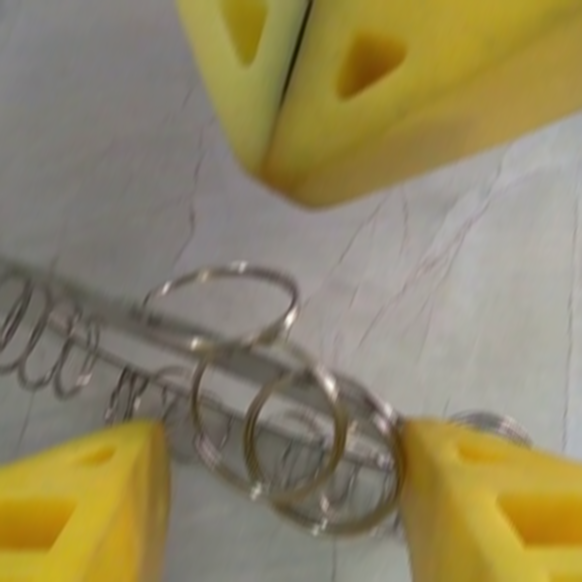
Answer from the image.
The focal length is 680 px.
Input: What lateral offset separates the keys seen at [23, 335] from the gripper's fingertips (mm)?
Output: Left by 90 millimeters
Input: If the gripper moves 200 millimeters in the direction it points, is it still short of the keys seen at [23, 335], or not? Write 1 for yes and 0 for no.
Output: 0
